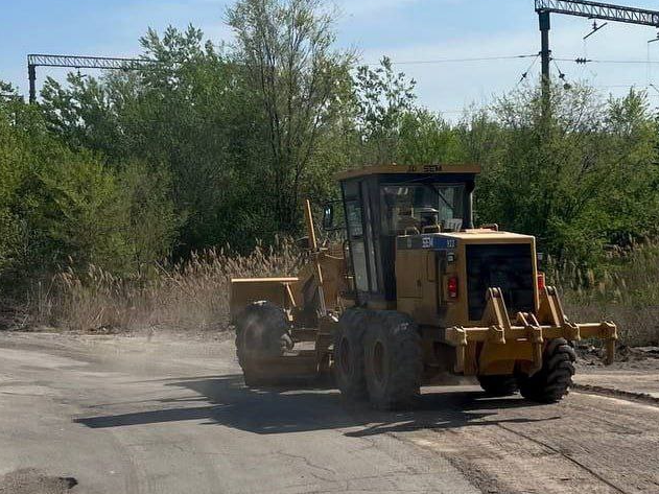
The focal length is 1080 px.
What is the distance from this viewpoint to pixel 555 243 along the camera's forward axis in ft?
89.3

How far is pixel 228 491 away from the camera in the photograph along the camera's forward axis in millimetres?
9297

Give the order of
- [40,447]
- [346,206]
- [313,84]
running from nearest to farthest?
1. [40,447]
2. [346,206]
3. [313,84]

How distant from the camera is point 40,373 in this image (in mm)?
19088

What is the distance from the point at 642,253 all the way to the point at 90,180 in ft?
50.3

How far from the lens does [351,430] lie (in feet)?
39.8

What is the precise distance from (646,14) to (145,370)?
91.0ft

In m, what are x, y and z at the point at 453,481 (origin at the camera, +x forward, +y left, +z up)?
(9.25, -1.08, -2.04)

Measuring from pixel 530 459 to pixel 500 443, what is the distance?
90cm

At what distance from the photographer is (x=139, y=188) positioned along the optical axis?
33829 millimetres

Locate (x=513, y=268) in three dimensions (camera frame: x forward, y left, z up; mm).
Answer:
(13229, -2271, -269)

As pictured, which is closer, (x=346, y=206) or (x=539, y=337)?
(x=539, y=337)

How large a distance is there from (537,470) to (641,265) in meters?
17.2

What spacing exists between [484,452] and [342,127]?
2833 cm

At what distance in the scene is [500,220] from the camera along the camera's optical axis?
2811cm

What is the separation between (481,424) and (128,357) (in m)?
11.1

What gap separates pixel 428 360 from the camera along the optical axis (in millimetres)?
13710

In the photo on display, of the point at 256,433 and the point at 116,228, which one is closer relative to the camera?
the point at 256,433

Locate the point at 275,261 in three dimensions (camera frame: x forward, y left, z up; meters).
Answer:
(27.65, 1.38, -0.38)

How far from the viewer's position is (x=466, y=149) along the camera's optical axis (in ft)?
119

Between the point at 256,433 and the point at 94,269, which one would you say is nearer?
the point at 256,433

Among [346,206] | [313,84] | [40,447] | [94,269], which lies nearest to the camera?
[40,447]

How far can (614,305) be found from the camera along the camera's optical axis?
2170 cm
